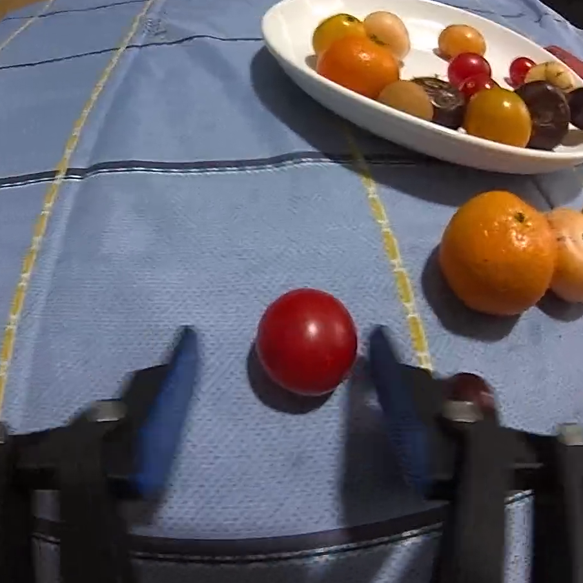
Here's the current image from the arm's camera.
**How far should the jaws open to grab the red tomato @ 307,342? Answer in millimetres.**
That'd be about 30 millimetres.

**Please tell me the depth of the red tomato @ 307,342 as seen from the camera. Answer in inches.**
Roughly 4.1 inches from the viewpoint.

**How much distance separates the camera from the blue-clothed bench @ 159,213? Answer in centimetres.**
Close to 17.0 centimetres.

